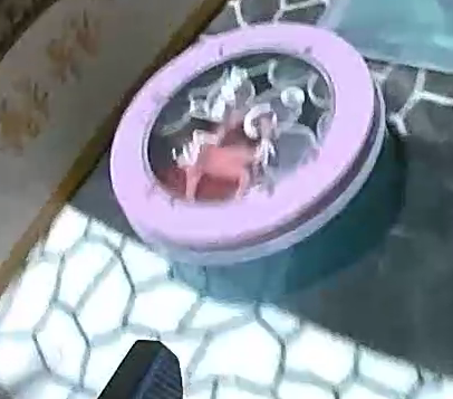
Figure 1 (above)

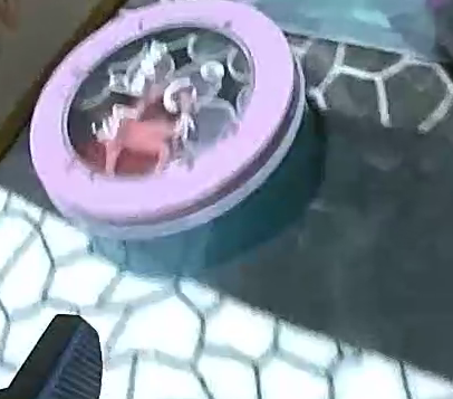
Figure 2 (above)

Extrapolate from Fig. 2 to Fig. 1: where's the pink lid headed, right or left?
right
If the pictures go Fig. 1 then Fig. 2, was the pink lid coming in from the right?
yes
